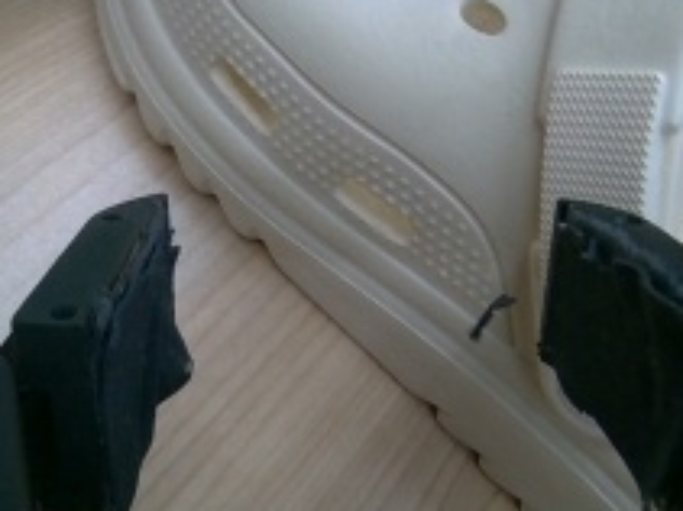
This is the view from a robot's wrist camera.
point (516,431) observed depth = 15.5 centimetres
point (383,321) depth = 15.9 centimetres
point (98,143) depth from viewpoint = 16.7 centimetres
